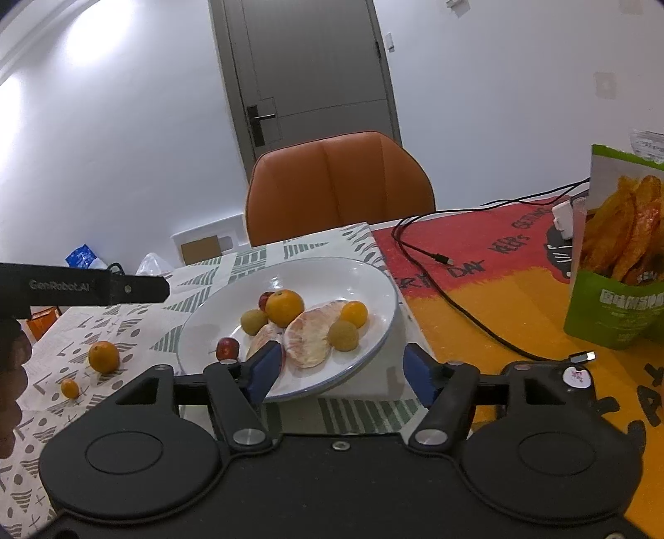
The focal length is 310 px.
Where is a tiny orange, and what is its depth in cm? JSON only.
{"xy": [356, 313], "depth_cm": 27.0}
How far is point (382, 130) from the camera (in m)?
1.572
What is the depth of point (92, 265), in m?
1.489
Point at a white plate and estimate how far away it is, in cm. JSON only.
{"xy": [326, 279], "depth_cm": 33.4}
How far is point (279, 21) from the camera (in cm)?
122.9
